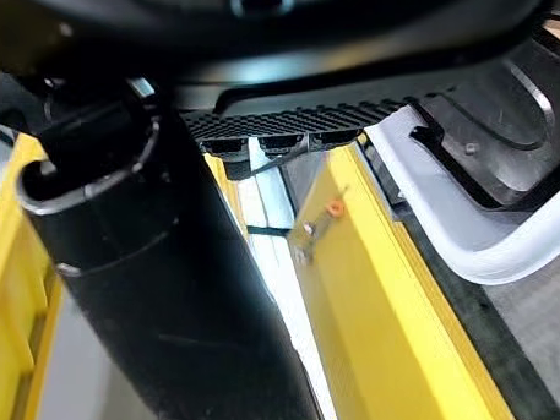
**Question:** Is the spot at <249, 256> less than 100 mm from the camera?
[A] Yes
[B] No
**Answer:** A

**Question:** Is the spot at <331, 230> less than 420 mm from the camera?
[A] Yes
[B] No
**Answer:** B

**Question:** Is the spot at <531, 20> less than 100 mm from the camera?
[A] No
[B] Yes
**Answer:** B

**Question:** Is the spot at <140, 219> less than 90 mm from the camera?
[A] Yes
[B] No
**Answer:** A

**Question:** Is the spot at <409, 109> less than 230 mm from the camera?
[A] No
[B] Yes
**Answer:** A

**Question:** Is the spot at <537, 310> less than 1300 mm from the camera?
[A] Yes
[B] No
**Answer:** A

